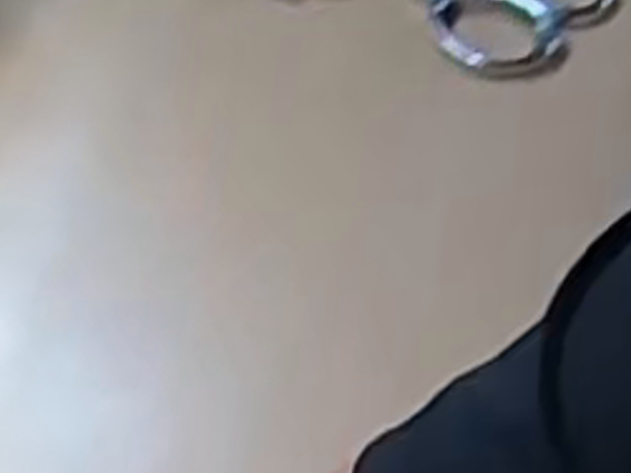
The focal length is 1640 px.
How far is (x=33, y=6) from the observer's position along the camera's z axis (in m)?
0.656

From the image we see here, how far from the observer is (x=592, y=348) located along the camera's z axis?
0.934 ft

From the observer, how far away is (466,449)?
0.958 ft

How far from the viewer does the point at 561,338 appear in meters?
0.290

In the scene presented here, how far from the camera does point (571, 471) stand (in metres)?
0.272

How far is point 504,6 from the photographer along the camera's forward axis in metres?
0.648
